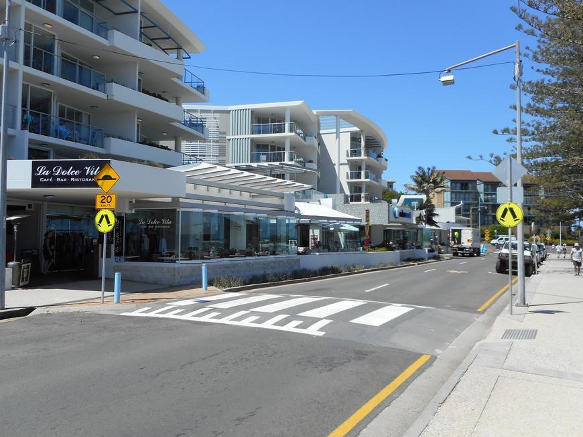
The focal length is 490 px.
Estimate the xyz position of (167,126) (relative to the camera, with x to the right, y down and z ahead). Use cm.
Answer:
(-893, -659, 3497)

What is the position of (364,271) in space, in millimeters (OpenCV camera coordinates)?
(4433, 3198, 29791)

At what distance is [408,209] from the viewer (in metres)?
53.2

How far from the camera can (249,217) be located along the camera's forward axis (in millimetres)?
23381

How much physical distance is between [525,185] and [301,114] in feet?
124

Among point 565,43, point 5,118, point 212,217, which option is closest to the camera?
point 5,118

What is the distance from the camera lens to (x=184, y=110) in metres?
35.2

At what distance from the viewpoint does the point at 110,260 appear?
19614mm

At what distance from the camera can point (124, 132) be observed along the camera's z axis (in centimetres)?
2968

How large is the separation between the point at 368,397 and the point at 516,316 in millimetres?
7475

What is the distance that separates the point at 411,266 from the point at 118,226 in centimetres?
2358

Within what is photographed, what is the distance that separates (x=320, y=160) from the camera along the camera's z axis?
6032cm

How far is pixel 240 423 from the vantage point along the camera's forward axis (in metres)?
5.14

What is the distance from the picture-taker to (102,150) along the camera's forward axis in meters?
27.2

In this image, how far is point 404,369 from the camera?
24.7 feet

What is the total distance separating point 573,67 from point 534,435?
25307 millimetres

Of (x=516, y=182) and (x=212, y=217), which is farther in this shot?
(x=212, y=217)

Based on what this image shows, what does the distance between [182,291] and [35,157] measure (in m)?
13.2

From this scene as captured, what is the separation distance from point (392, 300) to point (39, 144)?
19.4m

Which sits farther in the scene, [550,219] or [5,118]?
[550,219]

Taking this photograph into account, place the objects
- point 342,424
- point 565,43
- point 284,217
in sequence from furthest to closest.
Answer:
point 284,217 → point 565,43 → point 342,424

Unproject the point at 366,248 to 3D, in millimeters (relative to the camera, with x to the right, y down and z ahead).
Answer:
(5736, 2292, 37484)

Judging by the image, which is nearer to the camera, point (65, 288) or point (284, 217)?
point (65, 288)
